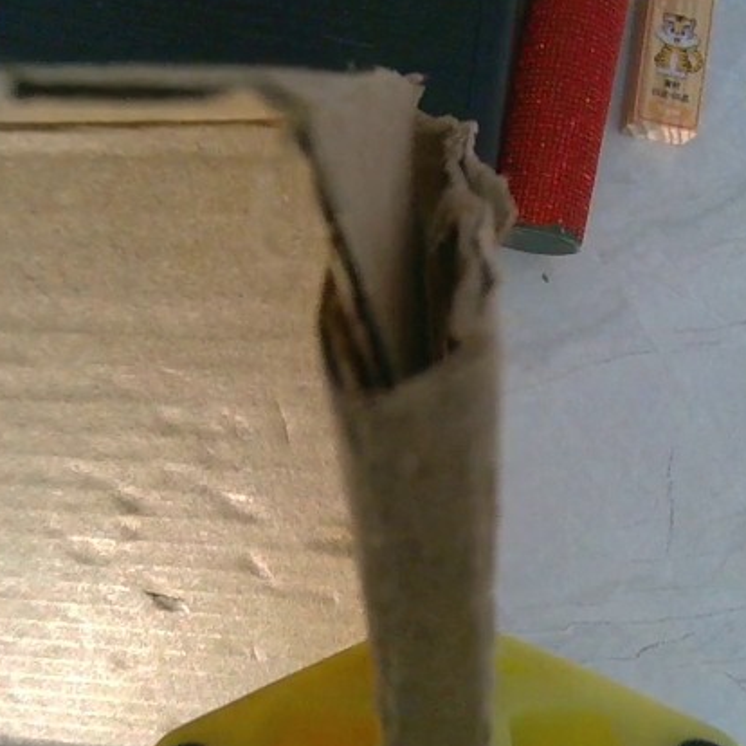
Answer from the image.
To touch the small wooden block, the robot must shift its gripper 9.7 cm right, 8.8 cm up and 26.0 cm forward.
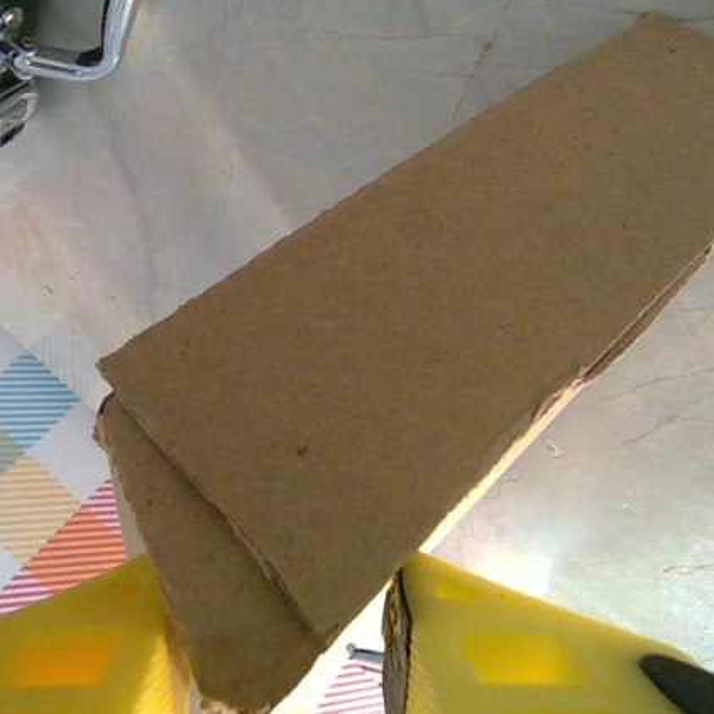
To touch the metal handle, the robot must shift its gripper 9.6 cm left, 5.6 cm up and 20.5 cm forward.
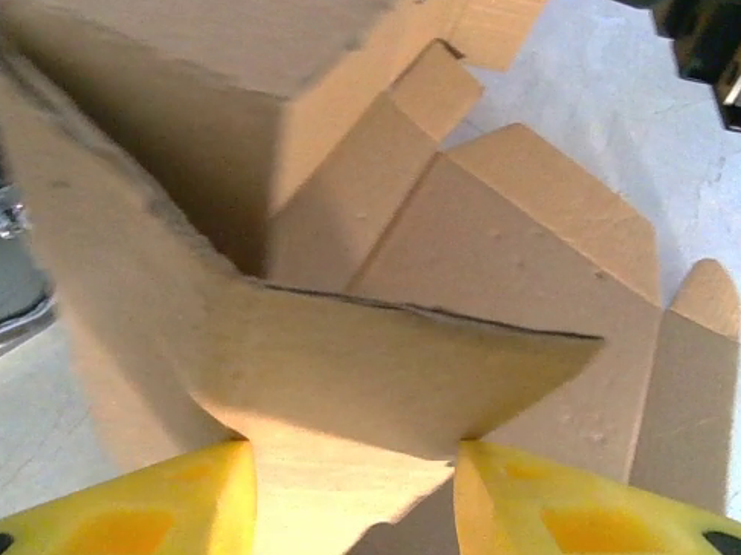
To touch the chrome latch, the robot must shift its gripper 10.5 cm left, 0.6 cm up and 9.6 cm forward.
